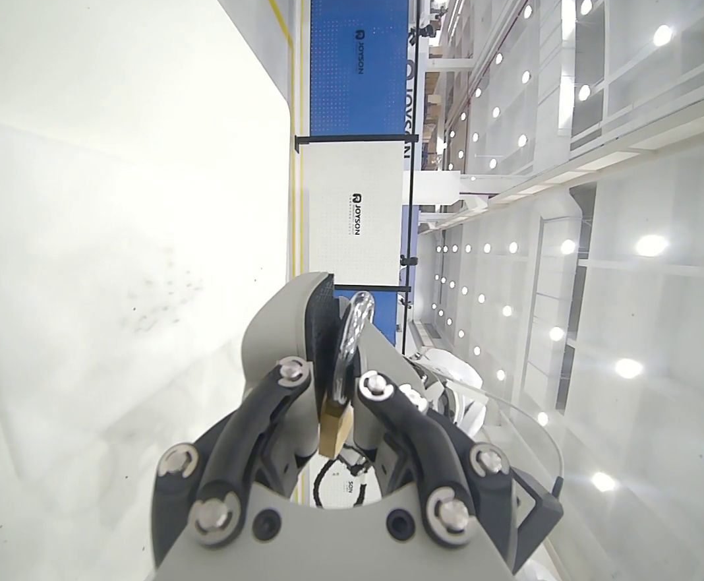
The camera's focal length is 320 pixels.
Which of the point at (57,220) or the point at (480,465) is the shorter distance from the camera? Format: JSON
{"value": "point at (480,465)"}
Tell me if the point at (368,179) is farther away than the point at (231,287). Format: JSON
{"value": true}
Straight-line distance, the point at (502,246) to the point at (368,179) (metres)? Format: JSON
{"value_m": 5.35}
